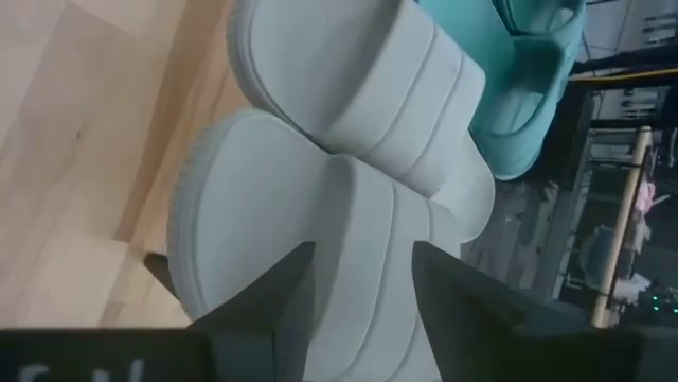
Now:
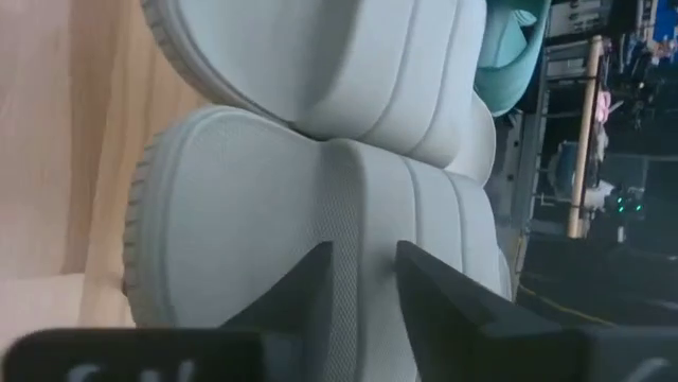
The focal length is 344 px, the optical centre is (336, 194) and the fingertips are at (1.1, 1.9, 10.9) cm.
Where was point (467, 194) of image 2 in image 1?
[440, 224]
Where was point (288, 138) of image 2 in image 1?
[305, 146]
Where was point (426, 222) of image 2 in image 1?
[397, 237]
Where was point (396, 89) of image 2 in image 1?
[394, 125]
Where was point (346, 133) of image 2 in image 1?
[351, 150]
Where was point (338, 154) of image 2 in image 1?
[339, 165]
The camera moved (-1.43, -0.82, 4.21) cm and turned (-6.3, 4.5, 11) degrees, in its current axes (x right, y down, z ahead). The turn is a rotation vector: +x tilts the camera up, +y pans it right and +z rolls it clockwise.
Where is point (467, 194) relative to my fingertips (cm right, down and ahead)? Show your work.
Same point in image 1: (440, 224)
Lens distortion: small
With the camera's turn undone = (440, 224) rotated by (6.3, -4.5, -11) degrees = (411, 169)
Parallax in x = 411 - 467 = -56 px
Pixels from centre = 411 - 336 = 75 px
Depth = (focal length * move right - pixels from centre * move ahead) / parallax = (344 * (-1.43) - 75 * 4.21) / (-56) = (-491.92 - 315.75) / (-56) = -807.67 / (-56) = 14.4 cm
Right of the camera = (x - centre x) * depth / focal length = (467 - 336) * 14.4 / 344 = 5.5 cm
Down from the camera = (y - centre y) * depth / focal length = (194 - 194) * 14.4 / 344 = 0.0 cm
Offset = (right, down, depth) - fingertips = (5.5, 0.0, 14.4) - (1.1, 1.9, 10.9) = (4.4, -1.9, 3.5) cm
Is that point where the fingertips would close? no
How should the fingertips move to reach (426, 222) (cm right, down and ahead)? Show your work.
Same point in image 1: (397, 237)
Lens distortion: small
With the camera's turn undone = (397, 237) rotated by (6.3, -4.5, -11) degrees = (373, 189)
Parallax in x = 373 - 426 = -53 px
Pixels from centre = 373 - 336 = 37 px
Depth = (focal length * move right - pixels from centre * move ahead) / parallax = (344 * (-1.43) - 37 * 4.21) / (-53) = (-491.92 - 155.77) / (-53) = -647.69 / (-53) = 12.2 cm
Right of the camera = (x - centre x) * depth / focal length = (426 - 336) * 12.2 / 344 = 3.2 cm
Down from the camera = (y - centre y) * depth / focal length = (222 - 194) * 12.2 / 344 = 1.0 cm
Offset = (right, down, depth) - fingertips = (3.2, 1.0, 12.2) - (1.1, 1.9, 10.9) = (2.1, -0.9, 1.3) cm
Is that point where the fingertips would close? no
